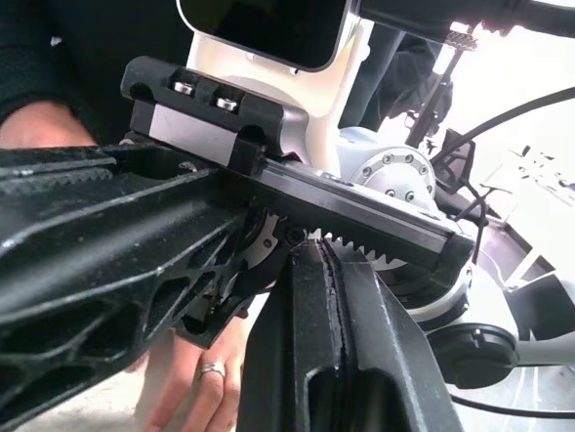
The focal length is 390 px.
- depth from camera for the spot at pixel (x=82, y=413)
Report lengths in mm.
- About 260 mm.
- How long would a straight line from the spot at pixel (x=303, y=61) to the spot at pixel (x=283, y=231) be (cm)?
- About 4.0 cm.
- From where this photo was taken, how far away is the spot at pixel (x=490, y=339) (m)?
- About 0.200 m.
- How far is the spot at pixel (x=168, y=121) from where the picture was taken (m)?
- About 0.088 m.
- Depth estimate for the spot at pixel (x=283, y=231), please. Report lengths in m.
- About 0.096 m.
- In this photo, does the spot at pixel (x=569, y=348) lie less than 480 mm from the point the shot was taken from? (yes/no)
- Yes.
